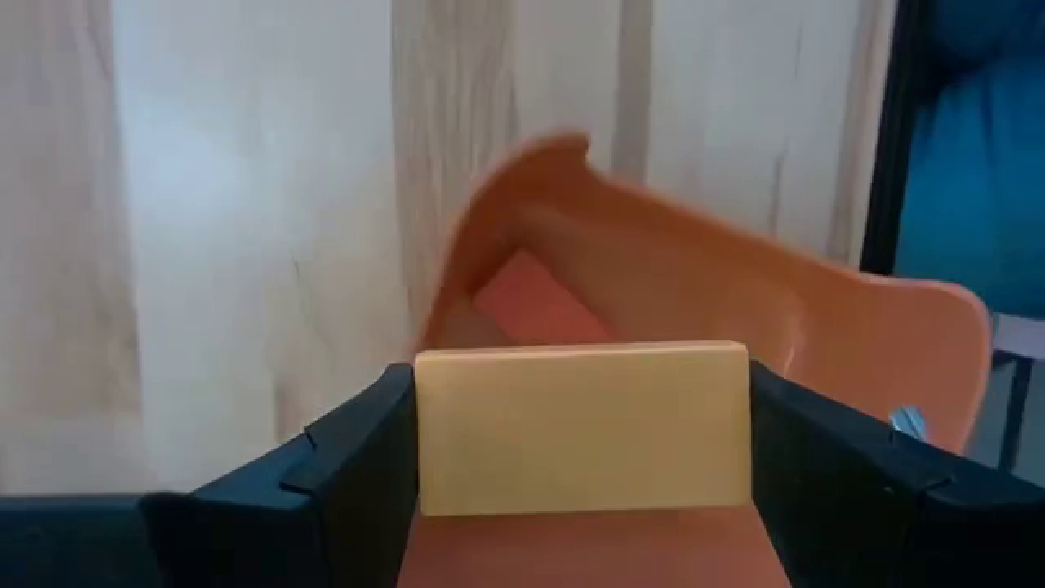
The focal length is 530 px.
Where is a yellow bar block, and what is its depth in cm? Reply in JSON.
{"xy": [582, 427], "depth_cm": 9.3}
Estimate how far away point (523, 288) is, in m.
0.210
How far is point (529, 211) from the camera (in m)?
0.210
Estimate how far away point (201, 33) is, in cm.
17.2
